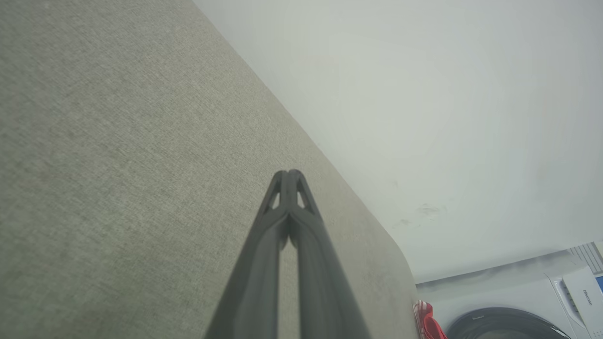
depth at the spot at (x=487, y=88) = 57.3 centimetres
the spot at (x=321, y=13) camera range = 50.1 centimetres
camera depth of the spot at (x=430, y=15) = 48.7 centimetres
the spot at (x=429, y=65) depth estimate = 55.1 centimetres
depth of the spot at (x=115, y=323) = 12.9 centimetres
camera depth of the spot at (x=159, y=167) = 18.2 centimetres
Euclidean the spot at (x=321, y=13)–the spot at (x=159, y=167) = 48.8 centimetres
